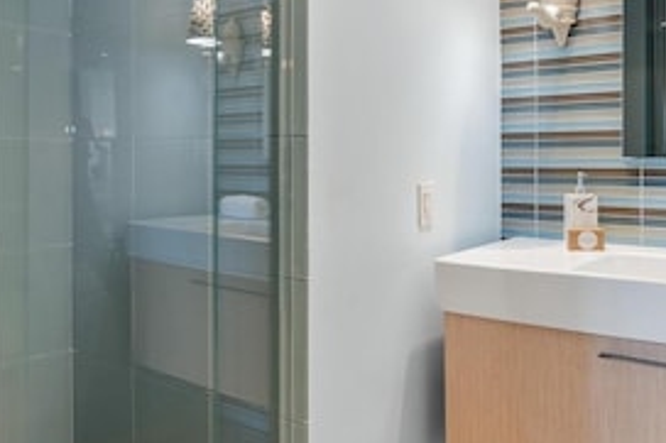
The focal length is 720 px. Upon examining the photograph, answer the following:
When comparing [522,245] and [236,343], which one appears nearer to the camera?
[236,343]

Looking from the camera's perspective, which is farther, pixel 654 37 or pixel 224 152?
pixel 654 37

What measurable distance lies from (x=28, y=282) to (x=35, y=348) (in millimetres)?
177

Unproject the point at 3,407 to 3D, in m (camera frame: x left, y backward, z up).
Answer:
(0.86, -1.94, -0.48)

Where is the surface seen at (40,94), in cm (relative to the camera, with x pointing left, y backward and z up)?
(75, -184, 33)

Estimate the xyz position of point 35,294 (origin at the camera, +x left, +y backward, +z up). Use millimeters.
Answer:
(777, -1924, -186)

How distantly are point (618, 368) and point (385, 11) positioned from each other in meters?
1.05

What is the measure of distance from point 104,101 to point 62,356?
0.68 meters

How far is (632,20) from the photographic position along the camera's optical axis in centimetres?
212

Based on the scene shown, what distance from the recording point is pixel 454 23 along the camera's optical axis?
2142 millimetres

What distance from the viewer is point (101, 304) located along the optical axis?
1.90 metres

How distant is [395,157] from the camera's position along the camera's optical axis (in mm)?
1934

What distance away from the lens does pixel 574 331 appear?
176 centimetres

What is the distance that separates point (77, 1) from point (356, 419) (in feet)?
4.21

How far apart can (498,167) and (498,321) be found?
70 cm

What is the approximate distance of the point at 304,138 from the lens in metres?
1.68

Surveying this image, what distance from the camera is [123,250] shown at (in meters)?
1.86

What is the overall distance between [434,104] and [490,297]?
580 mm

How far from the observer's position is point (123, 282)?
1.87 metres

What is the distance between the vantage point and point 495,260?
1.95 m

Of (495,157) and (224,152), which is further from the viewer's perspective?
(495,157)
